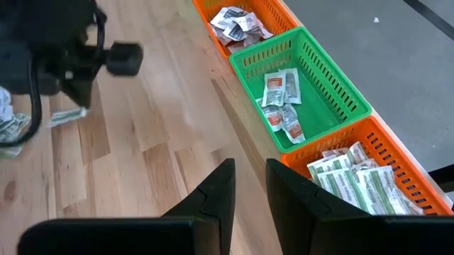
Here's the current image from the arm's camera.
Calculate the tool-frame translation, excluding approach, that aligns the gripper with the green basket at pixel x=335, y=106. Right 12.5 cm / down 2.4 cm.
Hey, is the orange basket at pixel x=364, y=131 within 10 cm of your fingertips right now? No.
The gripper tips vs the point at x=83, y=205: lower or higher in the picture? Higher.
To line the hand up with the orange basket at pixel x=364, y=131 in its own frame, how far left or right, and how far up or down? Right 13.9 cm / down 3.9 cm.
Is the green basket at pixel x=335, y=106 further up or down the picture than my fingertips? Up.
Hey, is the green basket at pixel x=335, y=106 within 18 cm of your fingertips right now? No.
